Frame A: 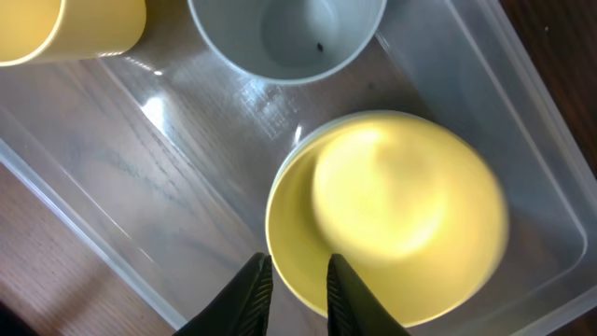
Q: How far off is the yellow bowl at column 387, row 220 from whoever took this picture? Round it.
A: Depth: 8 inches.
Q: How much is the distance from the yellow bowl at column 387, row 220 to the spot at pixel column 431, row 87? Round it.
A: About 4 inches, straight-line.
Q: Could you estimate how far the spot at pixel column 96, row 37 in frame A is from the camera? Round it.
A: Its depth is about 6 inches.
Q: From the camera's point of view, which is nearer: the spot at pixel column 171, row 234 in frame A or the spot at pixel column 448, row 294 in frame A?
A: Pretty sure it's the spot at pixel column 448, row 294 in frame A.
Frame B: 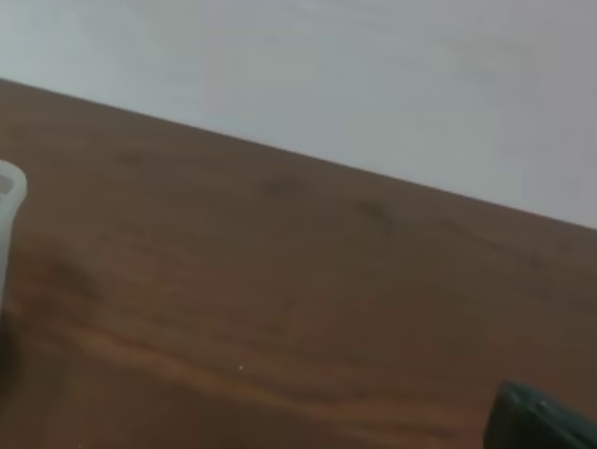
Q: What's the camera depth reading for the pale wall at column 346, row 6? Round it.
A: Around 21 inches.
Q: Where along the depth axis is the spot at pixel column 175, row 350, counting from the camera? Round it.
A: That's 13 inches.
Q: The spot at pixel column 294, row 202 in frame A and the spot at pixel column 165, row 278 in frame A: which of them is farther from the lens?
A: Probably the spot at pixel column 165, row 278 in frame A.
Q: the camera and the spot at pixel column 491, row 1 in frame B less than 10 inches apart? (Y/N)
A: N
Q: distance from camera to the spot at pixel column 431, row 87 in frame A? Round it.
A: It's 8 inches away.
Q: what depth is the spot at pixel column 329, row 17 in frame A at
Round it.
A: Roughly 8 inches from the viewpoint.
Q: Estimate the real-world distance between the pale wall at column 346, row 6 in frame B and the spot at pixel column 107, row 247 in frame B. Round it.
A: It's about 12 inches.
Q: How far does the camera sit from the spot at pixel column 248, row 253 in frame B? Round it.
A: About 17 inches from the camera.
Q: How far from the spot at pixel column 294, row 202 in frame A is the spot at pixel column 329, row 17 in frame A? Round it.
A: Roughly 5 inches in a straight line.
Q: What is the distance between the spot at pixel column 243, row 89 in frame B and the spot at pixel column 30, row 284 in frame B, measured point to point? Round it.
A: About 12 inches apart.
